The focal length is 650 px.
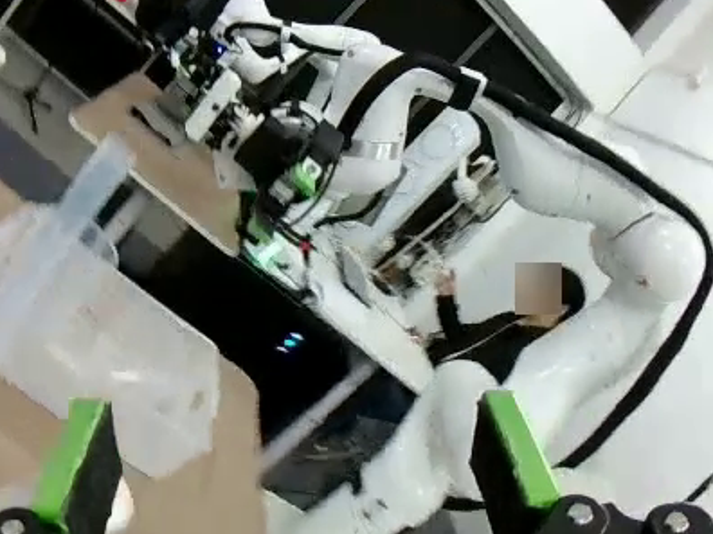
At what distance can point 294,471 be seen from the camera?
9.153ft

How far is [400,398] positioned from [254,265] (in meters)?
0.904

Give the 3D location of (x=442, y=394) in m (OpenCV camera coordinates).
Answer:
(0.118, 0.174, 0.872)

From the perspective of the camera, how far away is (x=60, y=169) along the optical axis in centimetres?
339.6

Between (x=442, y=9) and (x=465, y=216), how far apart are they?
166.7cm

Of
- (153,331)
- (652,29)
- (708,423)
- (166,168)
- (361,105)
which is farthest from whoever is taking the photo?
(652,29)

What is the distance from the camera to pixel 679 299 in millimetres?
740

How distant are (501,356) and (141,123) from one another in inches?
62.97

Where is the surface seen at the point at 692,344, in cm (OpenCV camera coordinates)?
(164.8, 39.3, 289.1)

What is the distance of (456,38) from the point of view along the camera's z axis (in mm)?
4905

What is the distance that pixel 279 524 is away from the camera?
92.8 cm

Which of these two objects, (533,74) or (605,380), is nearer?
(605,380)

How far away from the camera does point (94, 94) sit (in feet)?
14.998

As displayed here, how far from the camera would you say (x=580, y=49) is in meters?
4.659

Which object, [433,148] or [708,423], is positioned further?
[433,148]

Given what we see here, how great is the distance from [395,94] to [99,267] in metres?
0.398

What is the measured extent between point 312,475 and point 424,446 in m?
2.167

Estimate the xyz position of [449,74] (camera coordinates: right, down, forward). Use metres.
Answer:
(0.110, -0.220, 0.724)

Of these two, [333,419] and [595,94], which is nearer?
[333,419]

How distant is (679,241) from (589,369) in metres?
0.196

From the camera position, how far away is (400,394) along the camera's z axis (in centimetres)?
245.8

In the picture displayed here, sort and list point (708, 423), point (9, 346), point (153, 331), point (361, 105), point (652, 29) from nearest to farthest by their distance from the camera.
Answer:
point (9, 346) < point (361, 105) < point (153, 331) < point (708, 423) < point (652, 29)

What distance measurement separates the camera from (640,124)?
4296 millimetres
